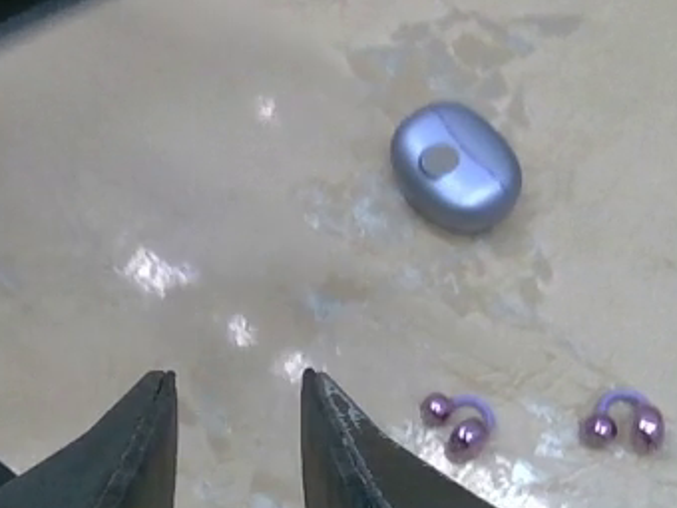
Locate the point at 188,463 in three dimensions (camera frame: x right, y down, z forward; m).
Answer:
(-0.065, 0.091, 0.332)

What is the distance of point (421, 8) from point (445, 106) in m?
0.084

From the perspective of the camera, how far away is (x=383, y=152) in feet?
1.279

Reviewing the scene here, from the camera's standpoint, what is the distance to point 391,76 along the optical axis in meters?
0.408

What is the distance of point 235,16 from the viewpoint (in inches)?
17.07

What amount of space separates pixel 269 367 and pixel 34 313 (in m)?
0.121

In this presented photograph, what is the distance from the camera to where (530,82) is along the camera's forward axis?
0.400 metres

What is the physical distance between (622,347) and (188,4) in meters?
0.289

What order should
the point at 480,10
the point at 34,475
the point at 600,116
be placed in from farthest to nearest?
the point at 480,10
the point at 600,116
the point at 34,475

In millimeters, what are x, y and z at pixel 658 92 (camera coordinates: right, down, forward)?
(149, -75, 392)

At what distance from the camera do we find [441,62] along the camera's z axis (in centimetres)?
40.9

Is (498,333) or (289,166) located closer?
(498,333)

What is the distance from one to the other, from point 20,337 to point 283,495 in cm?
14.9

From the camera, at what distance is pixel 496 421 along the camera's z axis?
331mm

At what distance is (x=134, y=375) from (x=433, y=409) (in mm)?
135

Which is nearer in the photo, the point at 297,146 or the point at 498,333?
the point at 498,333

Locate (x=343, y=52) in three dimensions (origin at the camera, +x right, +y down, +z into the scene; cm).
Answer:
(0.2, -10.4, 41.7)

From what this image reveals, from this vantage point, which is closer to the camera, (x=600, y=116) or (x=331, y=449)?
(x=331, y=449)

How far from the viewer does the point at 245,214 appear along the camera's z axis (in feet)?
1.252

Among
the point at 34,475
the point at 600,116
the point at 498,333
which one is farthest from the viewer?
the point at 600,116

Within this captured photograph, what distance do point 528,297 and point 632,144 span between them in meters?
0.091

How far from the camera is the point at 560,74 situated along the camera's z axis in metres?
0.400

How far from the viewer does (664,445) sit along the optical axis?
0.323 metres
